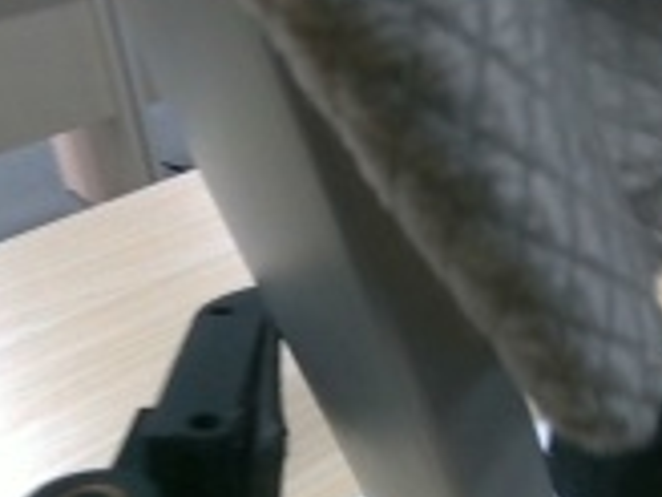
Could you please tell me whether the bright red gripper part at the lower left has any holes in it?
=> It has holes, but it's black, not red.
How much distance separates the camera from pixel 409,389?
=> The depth is 6.8 centimetres.
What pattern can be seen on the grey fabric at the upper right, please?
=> Criss-crossing dark lines
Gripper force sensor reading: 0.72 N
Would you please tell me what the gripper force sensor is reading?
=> The gripper force sensor is reading 0.72 N.
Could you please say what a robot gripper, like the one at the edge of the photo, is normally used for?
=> Grasping and holding objects
